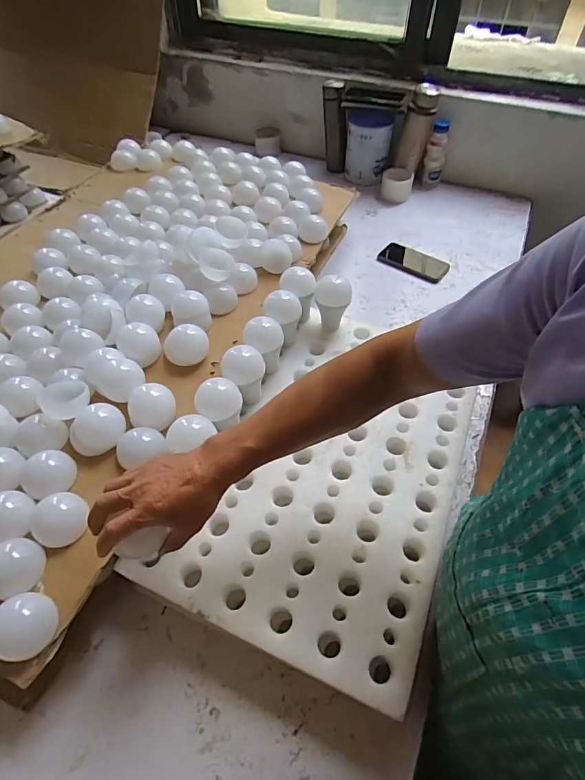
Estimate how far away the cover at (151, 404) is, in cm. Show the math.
Endpoints: (158, 383), (158, 431)
Real span ≈ 6.9 cm
Apparent span = 431 - 383 = 48 px
Focal length ≈ 430 px
Depth = focal length * real span / apparent span = 430 * 6.9 / 48 = 61.8 cm
